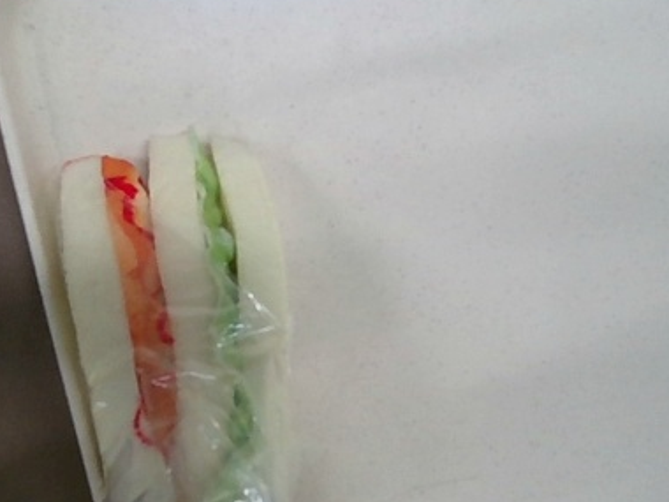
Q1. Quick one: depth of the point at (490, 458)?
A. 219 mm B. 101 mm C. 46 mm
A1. A

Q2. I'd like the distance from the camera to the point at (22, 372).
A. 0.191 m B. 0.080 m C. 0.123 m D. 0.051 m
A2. A

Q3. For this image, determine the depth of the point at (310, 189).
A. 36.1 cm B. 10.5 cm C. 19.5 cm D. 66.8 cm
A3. C

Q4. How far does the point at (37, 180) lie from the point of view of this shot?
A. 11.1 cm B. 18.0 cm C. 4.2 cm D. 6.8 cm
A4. B

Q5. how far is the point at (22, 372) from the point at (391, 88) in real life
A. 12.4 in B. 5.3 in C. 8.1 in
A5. B

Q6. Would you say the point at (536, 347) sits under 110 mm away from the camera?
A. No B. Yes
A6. A

